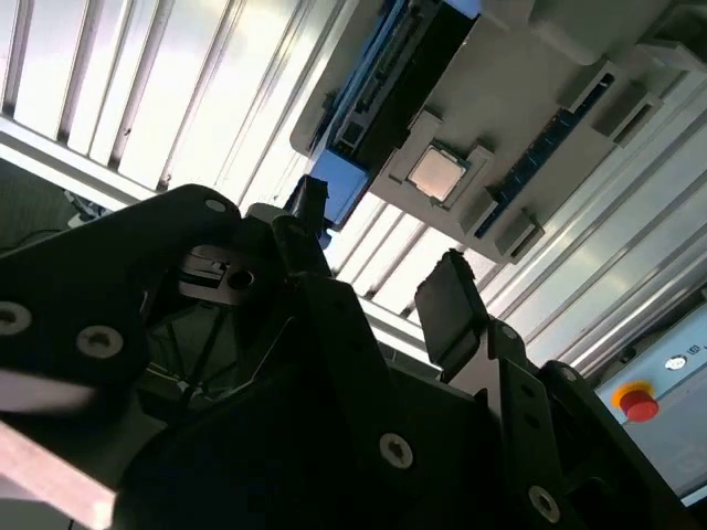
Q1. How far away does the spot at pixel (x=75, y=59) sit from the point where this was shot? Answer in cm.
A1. approximately 30.7 centimeters

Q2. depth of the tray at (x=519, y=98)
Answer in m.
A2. approximately 0.302 meters

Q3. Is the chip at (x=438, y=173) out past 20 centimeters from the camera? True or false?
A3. true

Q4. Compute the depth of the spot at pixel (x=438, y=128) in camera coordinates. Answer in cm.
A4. approximately 30.8 centimeters

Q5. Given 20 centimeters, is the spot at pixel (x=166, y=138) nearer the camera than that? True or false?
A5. false

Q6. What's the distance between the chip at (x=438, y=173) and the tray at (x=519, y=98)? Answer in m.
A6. approximately 0.075 meters

